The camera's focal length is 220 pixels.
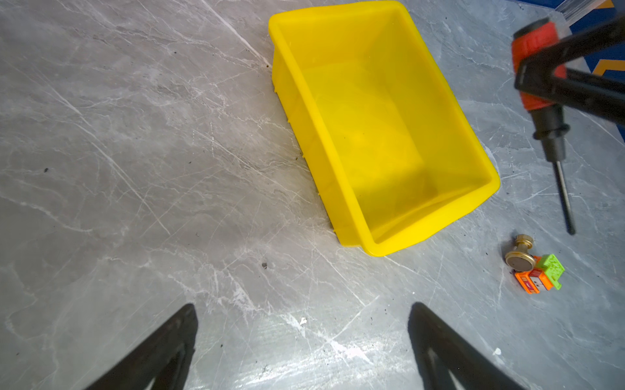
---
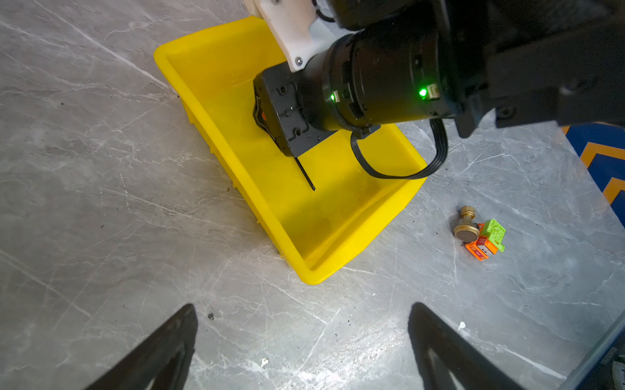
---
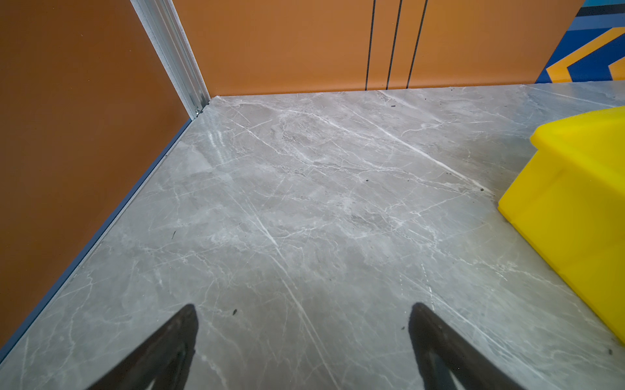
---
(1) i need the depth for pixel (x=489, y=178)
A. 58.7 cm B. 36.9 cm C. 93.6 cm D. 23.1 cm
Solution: D
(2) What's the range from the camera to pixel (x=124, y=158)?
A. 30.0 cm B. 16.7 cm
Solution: A
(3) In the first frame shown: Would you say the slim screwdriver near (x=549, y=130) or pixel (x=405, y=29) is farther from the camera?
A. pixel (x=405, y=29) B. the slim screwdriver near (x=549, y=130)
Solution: A
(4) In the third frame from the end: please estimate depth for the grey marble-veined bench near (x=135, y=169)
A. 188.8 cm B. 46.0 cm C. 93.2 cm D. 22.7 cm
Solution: D
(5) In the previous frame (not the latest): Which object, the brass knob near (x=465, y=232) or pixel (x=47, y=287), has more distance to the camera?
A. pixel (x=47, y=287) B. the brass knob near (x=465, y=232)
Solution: B
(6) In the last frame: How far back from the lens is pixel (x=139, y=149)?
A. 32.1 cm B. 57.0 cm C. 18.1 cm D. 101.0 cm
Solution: A
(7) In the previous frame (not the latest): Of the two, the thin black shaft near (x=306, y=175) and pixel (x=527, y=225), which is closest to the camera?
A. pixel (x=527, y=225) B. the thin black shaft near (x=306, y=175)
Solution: B
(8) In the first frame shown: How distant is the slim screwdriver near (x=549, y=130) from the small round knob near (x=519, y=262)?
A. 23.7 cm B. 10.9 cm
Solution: A
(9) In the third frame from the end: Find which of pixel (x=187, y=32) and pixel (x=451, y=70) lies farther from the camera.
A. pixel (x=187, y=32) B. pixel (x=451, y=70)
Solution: B
